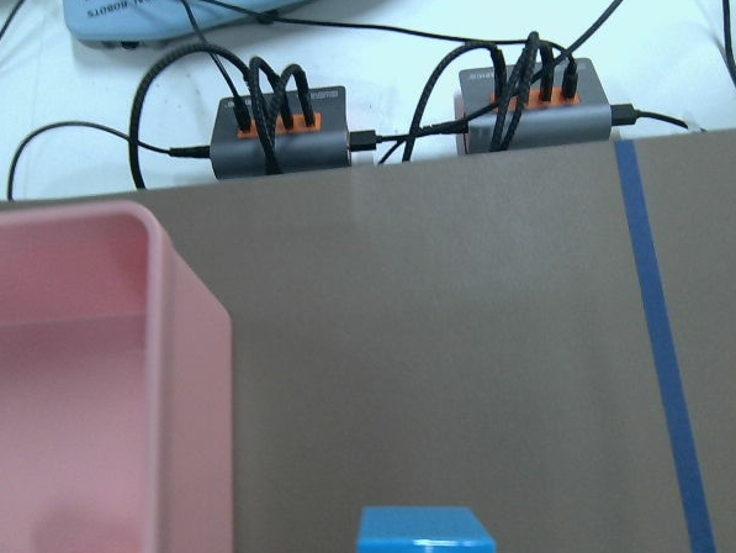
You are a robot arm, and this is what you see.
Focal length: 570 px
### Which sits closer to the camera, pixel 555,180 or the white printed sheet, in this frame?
I can't tell, because I don't see any white printed sheet.

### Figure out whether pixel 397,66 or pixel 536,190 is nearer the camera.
pixel 536,190

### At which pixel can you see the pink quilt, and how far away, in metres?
I can't see the pink quilt here.

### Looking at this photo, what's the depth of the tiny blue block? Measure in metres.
It's about 0.133 m away.

